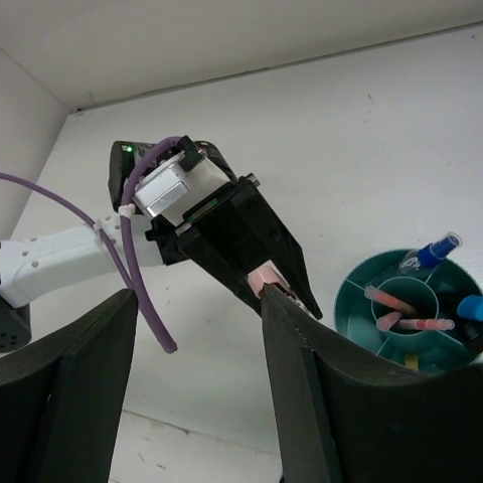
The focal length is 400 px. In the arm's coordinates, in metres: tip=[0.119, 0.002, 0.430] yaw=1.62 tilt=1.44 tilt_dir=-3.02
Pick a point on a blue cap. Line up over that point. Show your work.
Blue cap: at (475, 307)
Going straight down, the gripper lands at: (370, 423)
Gap right in the image ≈ 0.128 m
Gap up in the image ≈ 0.079 m
Image right, in the arm's axes = (cos(yaw), sin(yaw)) = (cos(1.62), sin(1.62)) = (-0.049, 0.999)
Image up, in the arm's axes = (-sin(yaw), cos(yaw)) = (-0.999, -0.049)
Move = gap right * image right + gap up * image up = 0.128 * (-0.049, 0.999) + 0.079 * (-0.999, -0.049) = (-0.085, 0.124) m
Goal = tip + move = (0.119, 0.002) + (-0.085, 0.124) = (0.034, 0.126) m
Length of the move = sqrt((-0.085)^2 + 0.124^2) = 0.150 m
Lined up to begin with (within 0.02 m)? 0.150 >= 0.02, so no
